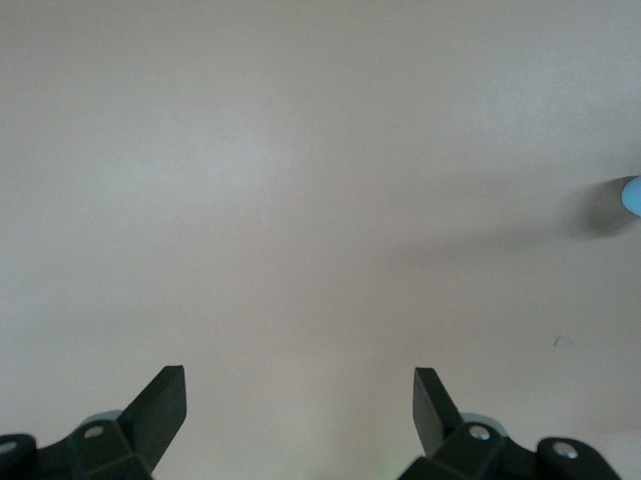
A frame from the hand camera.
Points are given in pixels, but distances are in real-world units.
- measured distance the point at (601, 232) to the point at (164, 141): 0.66m
- measured depth of the point at (420, 81): 0.54m
- spatial distance the point at (360, 136) to the point at (473, 180): 0.18m
